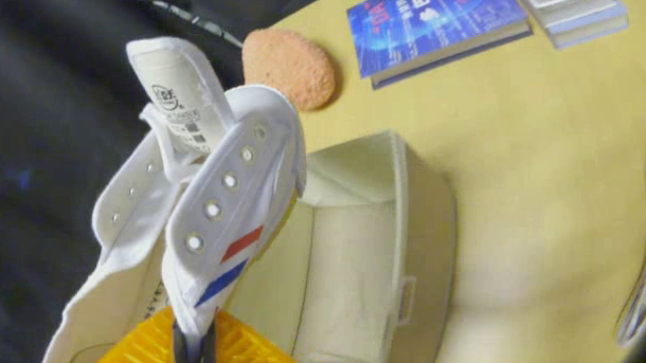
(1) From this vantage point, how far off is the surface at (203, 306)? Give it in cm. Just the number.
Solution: 11.0
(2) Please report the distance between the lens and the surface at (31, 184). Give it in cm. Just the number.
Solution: 43.7
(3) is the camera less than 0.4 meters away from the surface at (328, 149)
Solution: yes
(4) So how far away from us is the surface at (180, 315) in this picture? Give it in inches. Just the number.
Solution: 4.2
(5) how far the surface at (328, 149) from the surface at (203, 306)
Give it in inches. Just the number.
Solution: 8.1
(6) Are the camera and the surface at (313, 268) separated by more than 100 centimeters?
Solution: no
